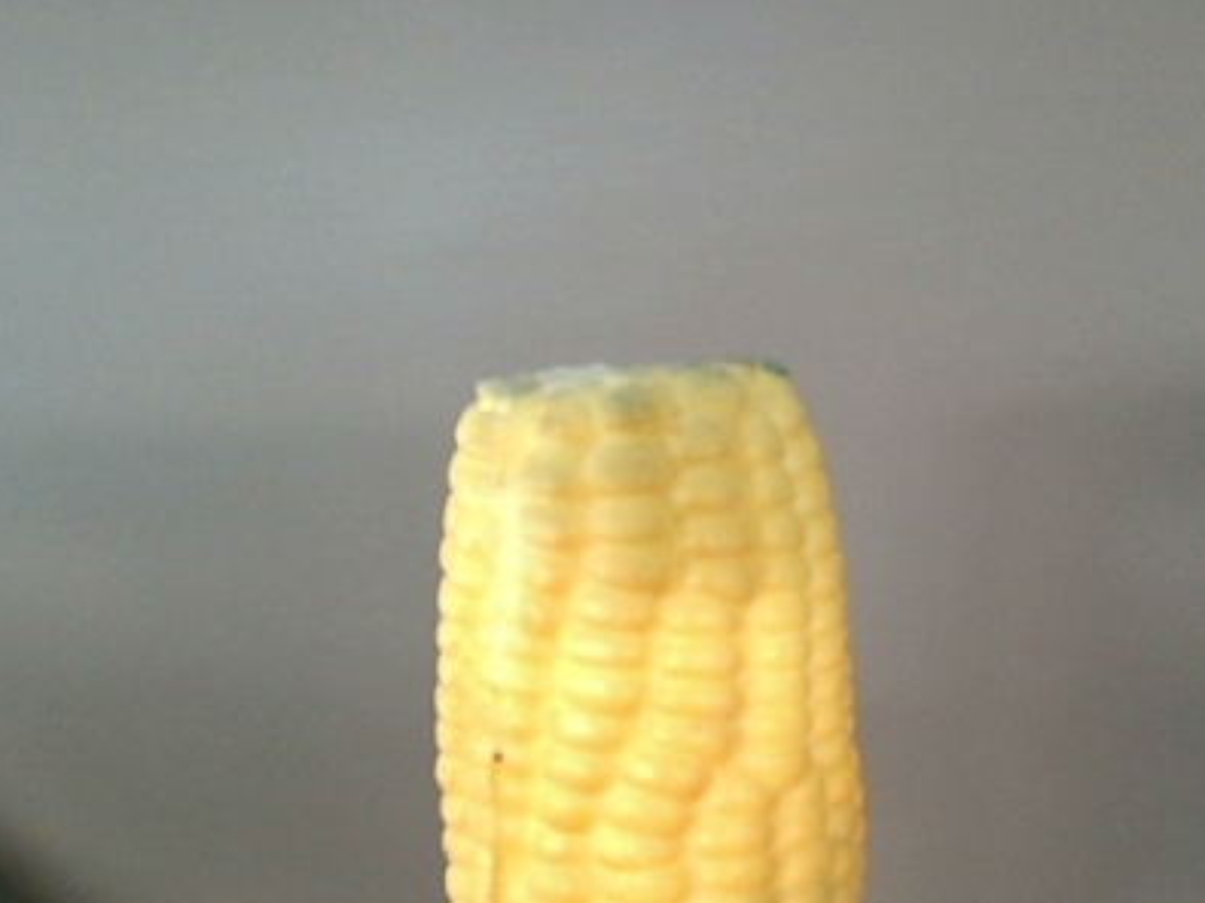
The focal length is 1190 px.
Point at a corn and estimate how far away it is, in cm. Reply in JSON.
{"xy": [645, 666], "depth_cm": 11.2}
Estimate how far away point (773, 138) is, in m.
0.288
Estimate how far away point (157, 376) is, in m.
0.332
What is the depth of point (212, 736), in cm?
36.0
